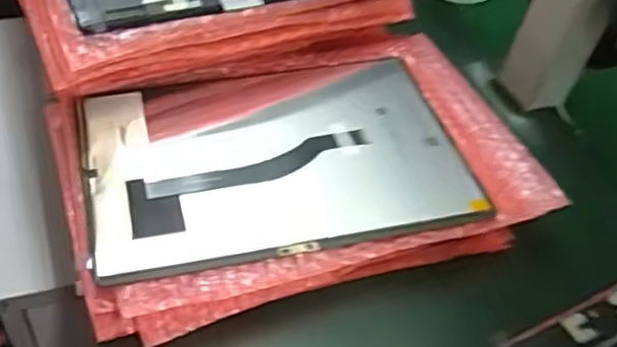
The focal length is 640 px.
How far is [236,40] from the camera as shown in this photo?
17.84 inches

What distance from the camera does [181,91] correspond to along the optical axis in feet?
1.563

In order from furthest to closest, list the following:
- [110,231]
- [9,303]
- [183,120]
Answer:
[9,303] > [183,120] > [110,231]

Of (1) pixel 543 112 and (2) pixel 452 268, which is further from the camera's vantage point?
(1) pixel 543 112

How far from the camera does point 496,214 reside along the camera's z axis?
1.388 ft

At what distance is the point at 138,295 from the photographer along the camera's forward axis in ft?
1.165

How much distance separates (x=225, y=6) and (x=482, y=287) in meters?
0.260

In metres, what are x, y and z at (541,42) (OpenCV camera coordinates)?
(0.170, -0.099, 0.494)

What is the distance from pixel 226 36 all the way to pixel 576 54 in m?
0.262

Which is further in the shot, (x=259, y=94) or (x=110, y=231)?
(x=259, y=94)

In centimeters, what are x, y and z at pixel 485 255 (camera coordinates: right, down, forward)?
(11.4, 5.2, 44.5)

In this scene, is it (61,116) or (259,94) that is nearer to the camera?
(61,116)

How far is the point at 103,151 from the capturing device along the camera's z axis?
417 millimetres

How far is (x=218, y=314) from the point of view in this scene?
14.53 inches

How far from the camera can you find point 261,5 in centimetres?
46.1

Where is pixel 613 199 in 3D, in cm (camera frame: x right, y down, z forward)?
(22.5, 1.7, 51.5)

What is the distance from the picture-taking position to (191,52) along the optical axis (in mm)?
441

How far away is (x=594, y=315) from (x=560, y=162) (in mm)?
145

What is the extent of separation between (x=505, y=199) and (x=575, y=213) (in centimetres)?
8.6

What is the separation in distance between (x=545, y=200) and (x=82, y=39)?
31.6 centimetres

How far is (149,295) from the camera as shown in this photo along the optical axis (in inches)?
13.97

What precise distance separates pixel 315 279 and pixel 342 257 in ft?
0.069

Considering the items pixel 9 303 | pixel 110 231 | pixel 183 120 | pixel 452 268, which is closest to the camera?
pixel 110 231
